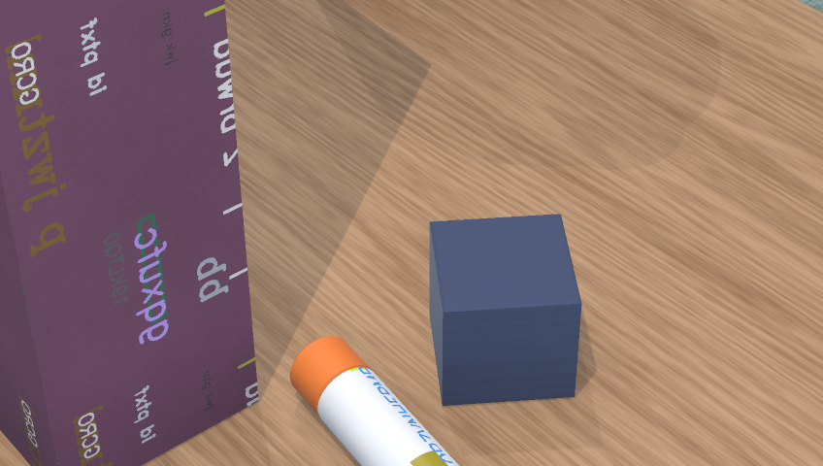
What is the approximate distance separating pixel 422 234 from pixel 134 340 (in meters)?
0.12

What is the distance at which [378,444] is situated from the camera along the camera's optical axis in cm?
42.4

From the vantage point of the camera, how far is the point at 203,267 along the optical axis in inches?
16.36

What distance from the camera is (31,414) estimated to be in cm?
41.8

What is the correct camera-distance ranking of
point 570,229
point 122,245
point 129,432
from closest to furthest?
point 122,245, point 129,432, point 570,229

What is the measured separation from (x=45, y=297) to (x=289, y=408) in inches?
3.40

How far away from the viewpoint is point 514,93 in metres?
0.55

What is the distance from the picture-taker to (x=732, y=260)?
0.49 meters

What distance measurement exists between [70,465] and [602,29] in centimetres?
24.3

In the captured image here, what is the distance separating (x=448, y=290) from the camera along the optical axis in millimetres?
437

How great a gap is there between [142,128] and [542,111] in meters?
0.19

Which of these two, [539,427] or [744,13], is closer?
[539,427]

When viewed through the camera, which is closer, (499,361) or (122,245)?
(122,245)

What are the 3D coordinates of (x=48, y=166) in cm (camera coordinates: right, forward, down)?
(-7.4, 37.0, -1.4)

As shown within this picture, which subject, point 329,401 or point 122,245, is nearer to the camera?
point 122,245

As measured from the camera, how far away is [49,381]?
1.320 feet

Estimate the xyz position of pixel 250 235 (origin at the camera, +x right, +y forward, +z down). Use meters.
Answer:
(-0.045, 0.504, 0.001)

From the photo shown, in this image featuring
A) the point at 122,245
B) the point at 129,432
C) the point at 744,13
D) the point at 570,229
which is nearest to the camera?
the point at 122,245

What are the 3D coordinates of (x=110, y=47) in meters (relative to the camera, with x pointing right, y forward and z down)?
(-0.060, 0.364, -0.037)

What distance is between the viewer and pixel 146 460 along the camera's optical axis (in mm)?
438

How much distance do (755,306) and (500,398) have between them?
7.8 centimetres

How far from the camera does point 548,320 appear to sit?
0.44 m

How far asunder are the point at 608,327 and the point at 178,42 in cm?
15.5
